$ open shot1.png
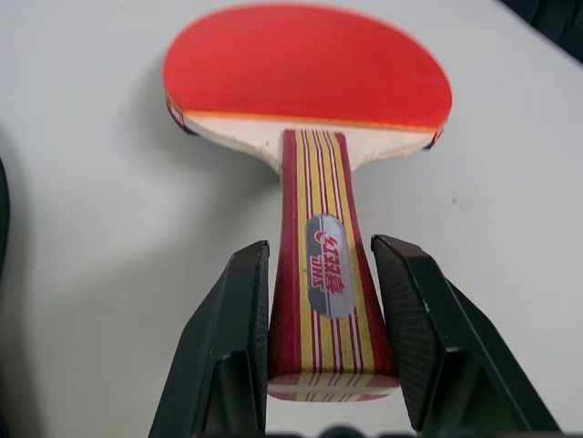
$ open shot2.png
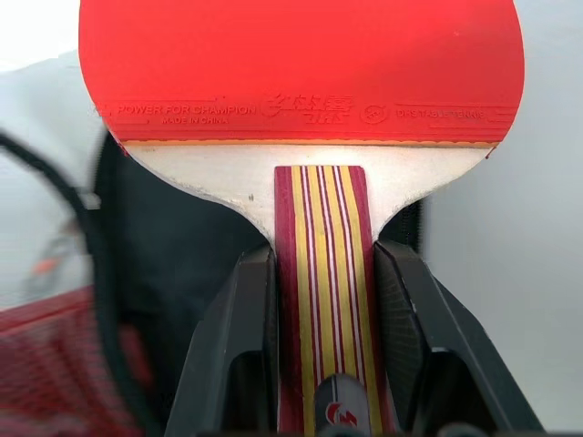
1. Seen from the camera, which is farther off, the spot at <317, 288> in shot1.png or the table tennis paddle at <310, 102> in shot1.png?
the table tennis paddle at <310, 102> in shot1.png
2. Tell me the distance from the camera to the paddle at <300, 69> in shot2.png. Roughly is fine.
roughly 0.10 meters
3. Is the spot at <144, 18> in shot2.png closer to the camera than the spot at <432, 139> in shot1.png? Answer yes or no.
yes
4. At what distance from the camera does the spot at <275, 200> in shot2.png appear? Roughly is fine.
roughly 0.09 meters
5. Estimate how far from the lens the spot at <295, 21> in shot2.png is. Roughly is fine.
roughly 0.10 meters
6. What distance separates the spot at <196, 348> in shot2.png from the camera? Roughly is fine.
roughly 0.06 meters
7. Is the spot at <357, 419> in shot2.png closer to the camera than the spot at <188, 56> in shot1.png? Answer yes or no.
yes
